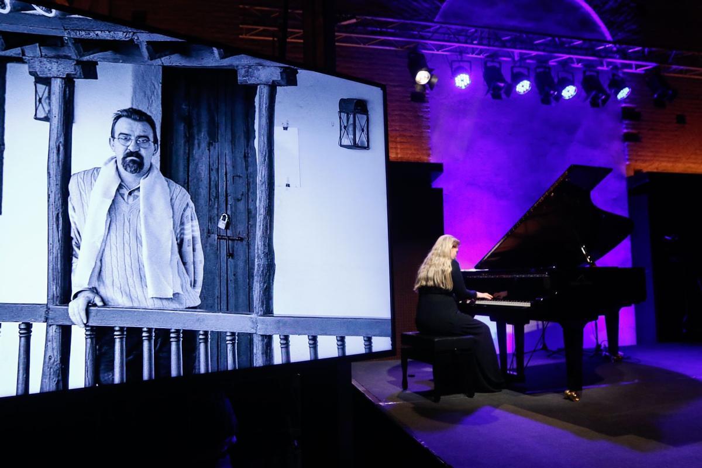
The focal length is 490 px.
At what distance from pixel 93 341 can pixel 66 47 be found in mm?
1155

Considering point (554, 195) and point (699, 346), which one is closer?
point (554, 195)

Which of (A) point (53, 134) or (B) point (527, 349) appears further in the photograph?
(B) point (527, 349)

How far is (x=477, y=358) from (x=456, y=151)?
3.46 metres

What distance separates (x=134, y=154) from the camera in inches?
79.8

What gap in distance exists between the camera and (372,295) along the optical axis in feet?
8.29

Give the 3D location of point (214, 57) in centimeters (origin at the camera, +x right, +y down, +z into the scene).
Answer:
(-63, -82, 228)

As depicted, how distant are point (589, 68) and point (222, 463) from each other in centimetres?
718

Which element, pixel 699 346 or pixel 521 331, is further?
pixel 699 346

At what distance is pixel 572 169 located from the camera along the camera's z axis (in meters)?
3.98

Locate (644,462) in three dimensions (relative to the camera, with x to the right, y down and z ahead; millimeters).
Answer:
(1547, 1202, 2594)

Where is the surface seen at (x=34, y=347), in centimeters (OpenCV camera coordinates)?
(-115, 42, 180)

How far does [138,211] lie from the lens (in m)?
2.04

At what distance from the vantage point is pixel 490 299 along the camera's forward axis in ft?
14.8

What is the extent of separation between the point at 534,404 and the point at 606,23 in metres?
6.13

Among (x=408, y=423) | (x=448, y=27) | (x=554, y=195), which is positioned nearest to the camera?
(x=408, y=423)

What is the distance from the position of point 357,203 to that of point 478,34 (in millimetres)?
5178

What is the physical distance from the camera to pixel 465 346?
13.6 ft

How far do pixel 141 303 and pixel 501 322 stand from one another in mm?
3450

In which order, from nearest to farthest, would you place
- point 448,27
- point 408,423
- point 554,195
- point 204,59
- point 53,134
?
point 53,134
point 204,59
point 408,423
point 554,195
point 448,27

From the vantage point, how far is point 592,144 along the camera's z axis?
24.2 ft

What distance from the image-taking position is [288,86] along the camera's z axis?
7.83 ft

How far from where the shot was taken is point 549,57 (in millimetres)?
6977
